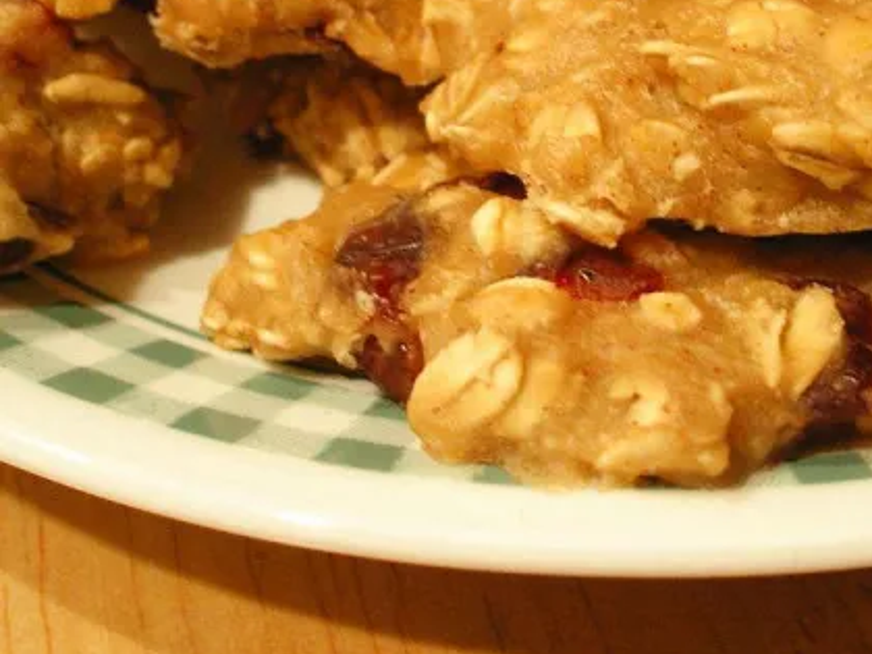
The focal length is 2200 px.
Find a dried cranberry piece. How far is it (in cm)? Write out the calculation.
Location: (854, 370)
Edge pixels: (831, 434), (868, 295)
Apparent size = √((868 - 831)² + (434 - 295)²) = 144 px
Physical size ≈ 1.2 cm
Depth = focal length · physical size / apparent size = 2200 · 1.2 / 144 = 18.3 cm
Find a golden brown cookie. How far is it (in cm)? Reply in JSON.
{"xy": [615, 333], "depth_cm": 18.5}
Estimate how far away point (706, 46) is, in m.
0.189
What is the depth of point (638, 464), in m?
0.177
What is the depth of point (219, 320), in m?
0.202
